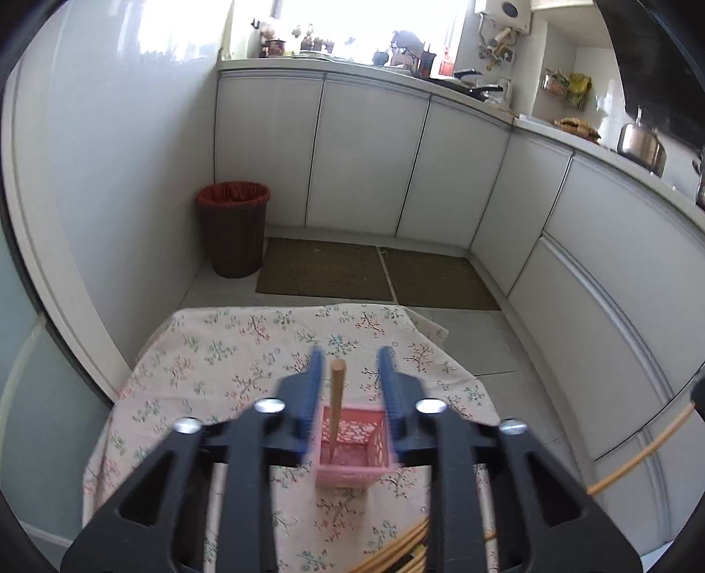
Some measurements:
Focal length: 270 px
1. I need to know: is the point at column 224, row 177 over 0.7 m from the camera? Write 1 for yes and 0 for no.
1
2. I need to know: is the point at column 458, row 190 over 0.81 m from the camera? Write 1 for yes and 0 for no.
1
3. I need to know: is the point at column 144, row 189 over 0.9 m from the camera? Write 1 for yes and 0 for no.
0
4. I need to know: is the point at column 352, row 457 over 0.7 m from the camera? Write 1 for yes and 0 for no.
0
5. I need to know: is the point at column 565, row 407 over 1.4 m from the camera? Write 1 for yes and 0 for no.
0
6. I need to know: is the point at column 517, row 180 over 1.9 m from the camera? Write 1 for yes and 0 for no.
0
